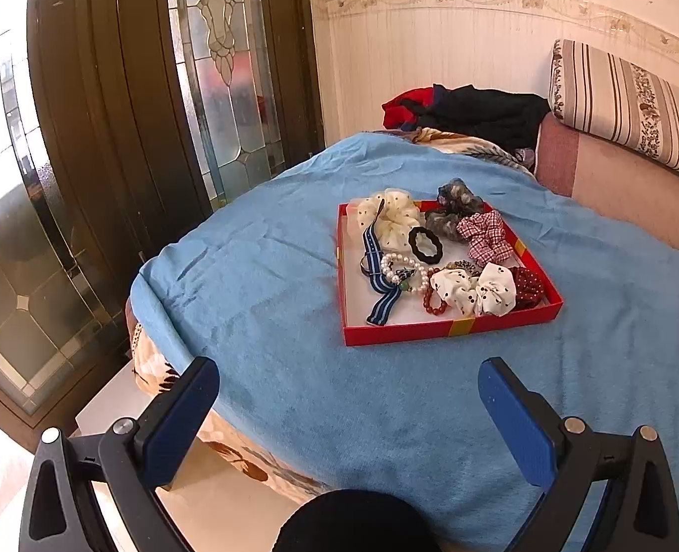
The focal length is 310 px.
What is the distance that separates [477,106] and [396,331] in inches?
30.23

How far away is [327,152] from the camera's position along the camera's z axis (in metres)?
0.784

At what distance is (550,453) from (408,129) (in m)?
0.929

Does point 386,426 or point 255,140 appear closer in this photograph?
point 386,426

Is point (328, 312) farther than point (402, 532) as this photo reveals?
Yes

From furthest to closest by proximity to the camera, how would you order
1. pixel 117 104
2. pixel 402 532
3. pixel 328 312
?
pixel 117 104 → pixel 328 312 → pixel 402 532

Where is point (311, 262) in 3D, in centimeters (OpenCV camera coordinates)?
(-3.9, -1.8, 42.5)

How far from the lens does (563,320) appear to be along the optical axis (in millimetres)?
312

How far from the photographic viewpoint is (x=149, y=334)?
0.378 metres

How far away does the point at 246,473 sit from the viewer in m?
0.415

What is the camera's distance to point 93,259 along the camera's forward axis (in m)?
0.641

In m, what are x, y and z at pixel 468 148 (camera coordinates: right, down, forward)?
(0.333, -0.330, 0.695)

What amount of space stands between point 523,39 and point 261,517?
1397 mm

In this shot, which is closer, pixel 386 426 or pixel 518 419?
pixel 518 419

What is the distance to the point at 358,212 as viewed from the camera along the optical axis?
1.445 feet

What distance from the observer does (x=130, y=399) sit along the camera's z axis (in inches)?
19.23

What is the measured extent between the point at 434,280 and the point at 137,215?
2.633 feet

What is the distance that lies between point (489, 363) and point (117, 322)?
99.0 cm

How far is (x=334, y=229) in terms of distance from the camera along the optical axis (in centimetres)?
48.7

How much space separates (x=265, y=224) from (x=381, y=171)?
31.1cm

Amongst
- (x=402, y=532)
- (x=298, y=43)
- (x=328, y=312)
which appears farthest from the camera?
(x=298, y=43)

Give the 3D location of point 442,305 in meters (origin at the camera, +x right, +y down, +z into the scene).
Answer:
(0.118, 0.034, 0.337)

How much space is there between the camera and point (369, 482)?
216 mm
